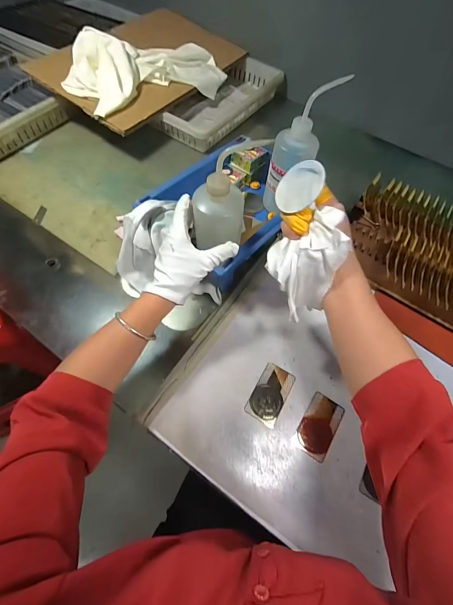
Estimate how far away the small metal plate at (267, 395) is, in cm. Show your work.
Endpoints: (283, 369), (258, 420)
Actual size ≈ 8.6 cm
Apparent size = √((283 − 258)² + (420 − 369)²) = 57 px
Focal length ≈ 270 px
Distance = focal length × actual size / apparent size = 270 × 8.6 / 57 = 40.7 cm
